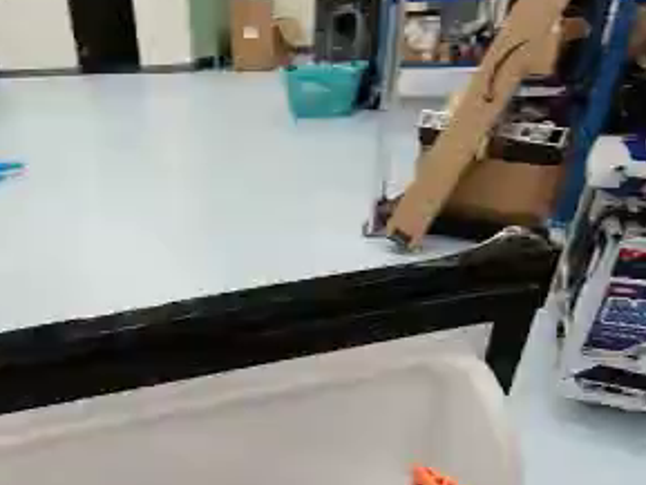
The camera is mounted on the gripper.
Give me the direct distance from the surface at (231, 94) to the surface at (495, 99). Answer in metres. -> 3.480 metres.
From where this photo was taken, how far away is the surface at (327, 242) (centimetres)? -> 227.6 centimetres.
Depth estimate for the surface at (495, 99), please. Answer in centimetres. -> 204.0 centimetres.
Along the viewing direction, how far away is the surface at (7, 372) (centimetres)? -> 19.8 centimetres.
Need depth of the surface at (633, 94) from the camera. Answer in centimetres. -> 212.2 centimetres.
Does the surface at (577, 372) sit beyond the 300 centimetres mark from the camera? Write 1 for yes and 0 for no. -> 0
